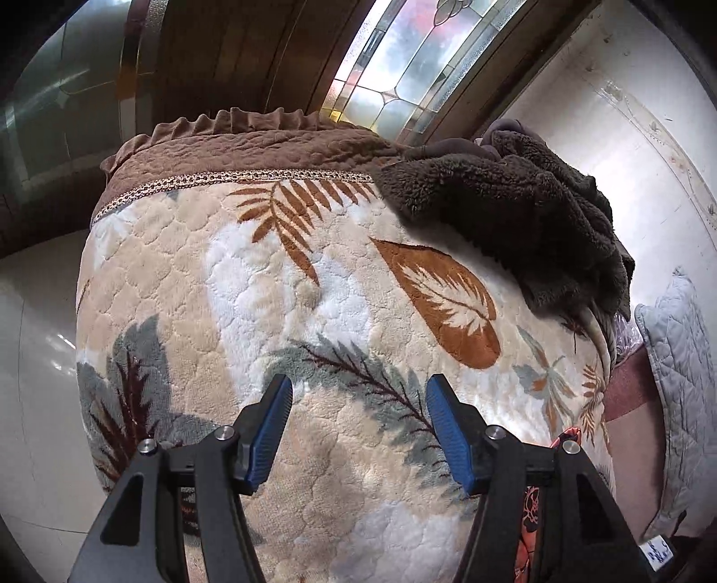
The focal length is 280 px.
I'd like to know the distance between the spot at pixel x=392, y=280 and the dark brown fleece throw at x=516, y=211. (Unit: centimeters)
=> Just about 17.0 cm.
Check whether the distance from the camera to the spot at pixel x=537, y=295 exceeds 20 cm.
=> yes
Give me the depth of the dark brown fleece throw at x=516, y=211. (Unit: centimeters)
=> 25.6 cm from the camera.
How much farther than the spot at pixel x=299, y=294 is the spot at pixel x=523, y=176 from the camera? (Unit: centimeters)
=> The spot at pixel x=523, y=176 sits 5.2 cm further back.
What's the range from the camera to the spot at pixel x=392, y=280? (Unit: centimeters)
=> 23.2 cm.
What distance is the spot at pixel x=393, y=240 from the camera at? (Unit: centimeters)
=> Its depth is about 25.6 cm.
Using depth, how far is the spot at pixel x=393, y=240 from the spot at pixel x=523, y=176? (Unit: centimeters)
=> ~17.0 cm
